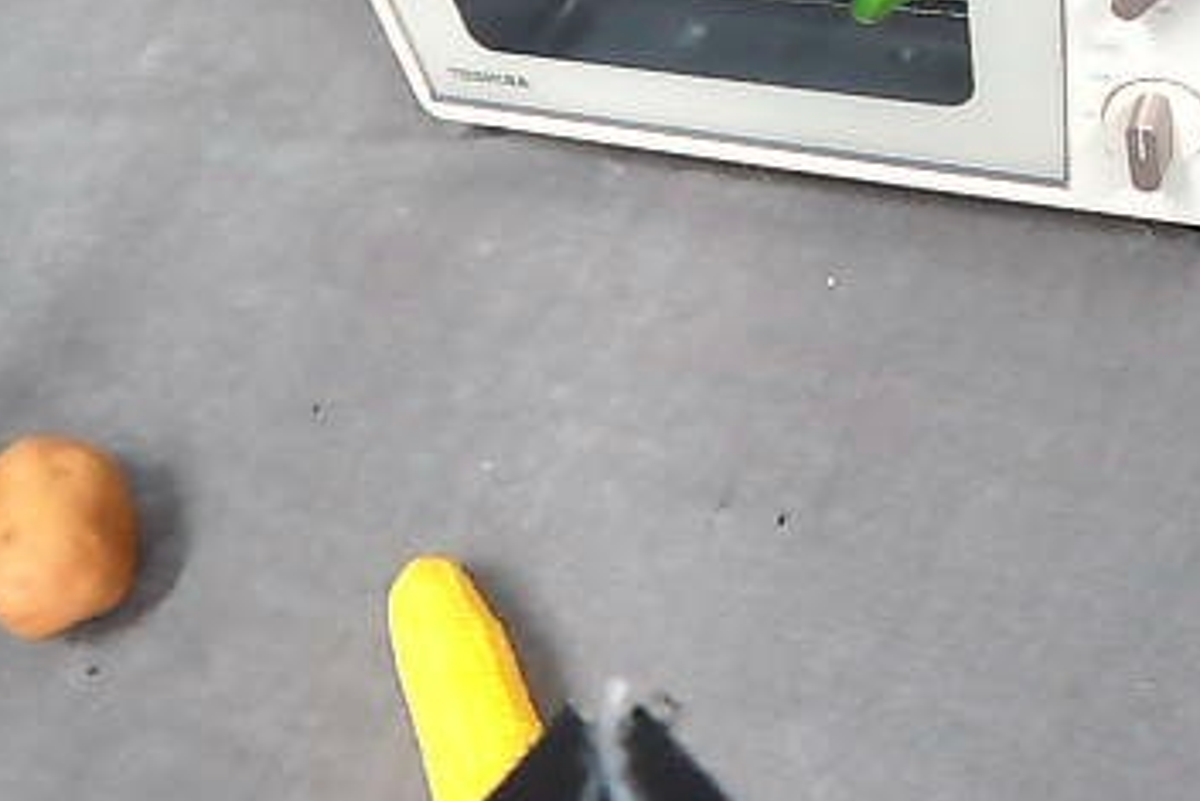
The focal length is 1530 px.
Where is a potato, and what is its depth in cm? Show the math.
Position in the image: (49, 540)
Opposite edges: (51, 437), (51, 635)
Apparent span = 635 − 437 = 198 px
Physical span ≈ 8.0 cm
Distance from the camera = focal length × physical span ÷ apparent span = 1530 × 8.0 ÷ 198 = 61.8 cm
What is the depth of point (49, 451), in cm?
61.4
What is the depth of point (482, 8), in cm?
65.2
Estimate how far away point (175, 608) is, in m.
0.62
